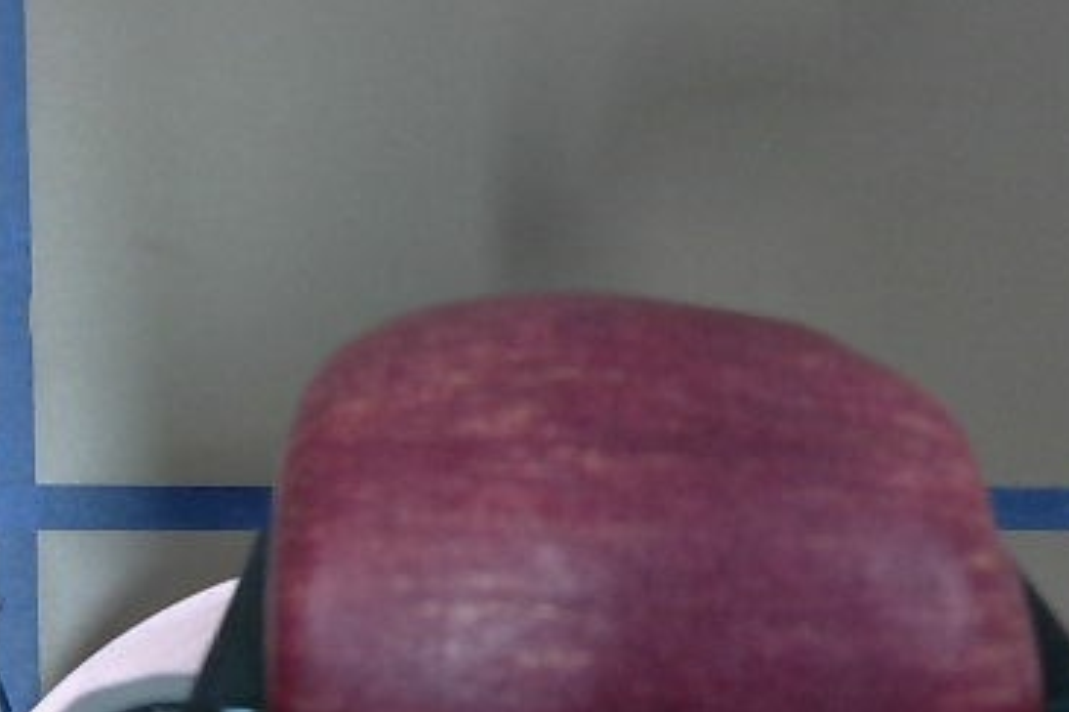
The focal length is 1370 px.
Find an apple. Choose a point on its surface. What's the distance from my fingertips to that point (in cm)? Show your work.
Where the fingertips would meet: pixel (623, 597), depth ≈ 15.9 cm
Apple: pixel (654, 678), depth ≈ 10.9 cm
Forward = object depth - fingertip depth = 10.9 - 15.9 = -5.0 cm
Right of the fingertips ≈ -0.1 cm
Down from the fingertips ≈ -0.6 cm
Total distance = √(forward² + right² + down²) = √((-5.0)² + (-0.1)² + (-0.6)²) = 5.0 cm
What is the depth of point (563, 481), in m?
0.117
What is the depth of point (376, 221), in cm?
28.2
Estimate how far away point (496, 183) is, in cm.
28.3
